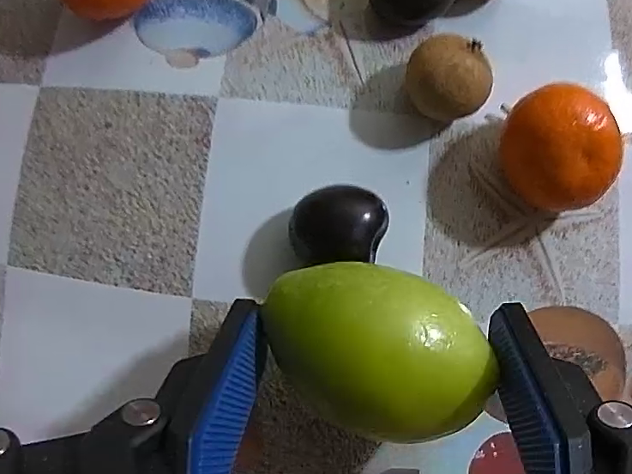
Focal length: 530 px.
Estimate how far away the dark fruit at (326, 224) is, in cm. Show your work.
Actual span ≈ 2.6 cm
Endpoints: (289, 226), (388, 222)
Span in the image = √((388 - 289)² + (226 - 222)²) = 99 px
Depth = focal length × actual span / span in the image = 530 × 2.6 / 99 = 13.9 cm
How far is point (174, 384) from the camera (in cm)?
8.9
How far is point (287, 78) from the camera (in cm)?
16.3
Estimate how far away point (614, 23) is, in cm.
17.8
